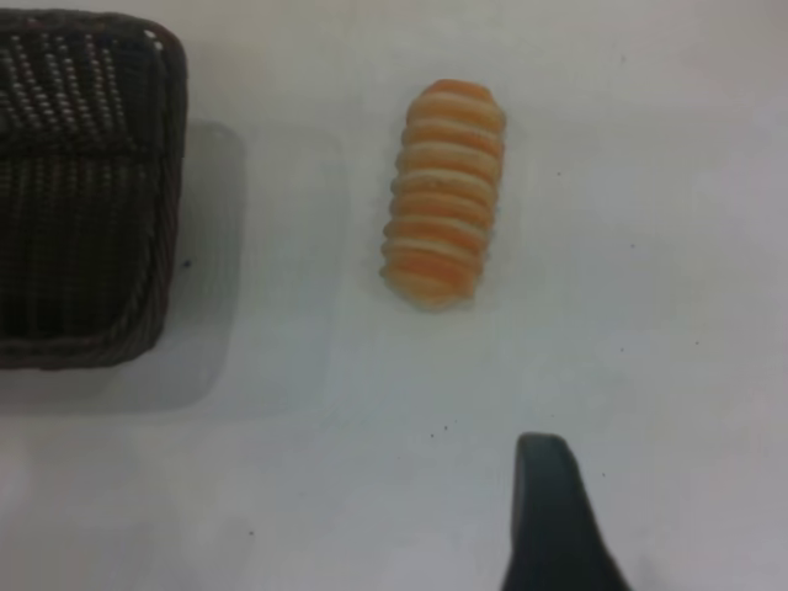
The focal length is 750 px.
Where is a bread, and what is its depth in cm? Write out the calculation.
Position in the image: (443, 190)
Edges: (425, 308), (463, 81)
Size in the image = √((463 − 425)² + (308 − 81)²) = 230 px
Physical size ≈ 14.4 cm
Depth = focal length × physical size / size in the image = 750 × 14.4 / 230 = 47.0 cm
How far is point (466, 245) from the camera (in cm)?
41.8
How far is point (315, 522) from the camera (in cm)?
40.5
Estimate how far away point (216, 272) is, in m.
0.47
